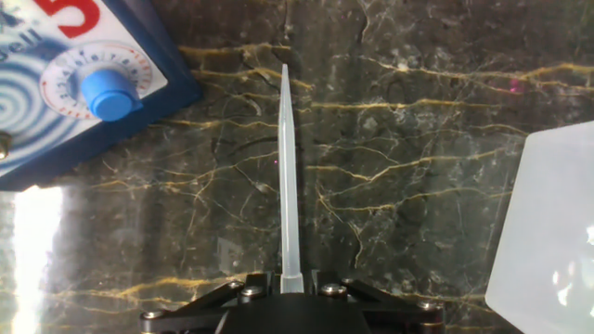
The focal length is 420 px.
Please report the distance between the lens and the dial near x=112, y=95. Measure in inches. Approximately 7.4 inches
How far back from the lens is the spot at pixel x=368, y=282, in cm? Approximately 27.5 centimetres
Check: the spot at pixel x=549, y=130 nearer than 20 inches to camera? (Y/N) Y
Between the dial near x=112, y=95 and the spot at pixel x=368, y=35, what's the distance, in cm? Approximately 16.5 centimetres
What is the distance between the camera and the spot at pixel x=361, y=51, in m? Approximately 0.277 metres
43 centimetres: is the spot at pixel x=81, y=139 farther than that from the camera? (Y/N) N
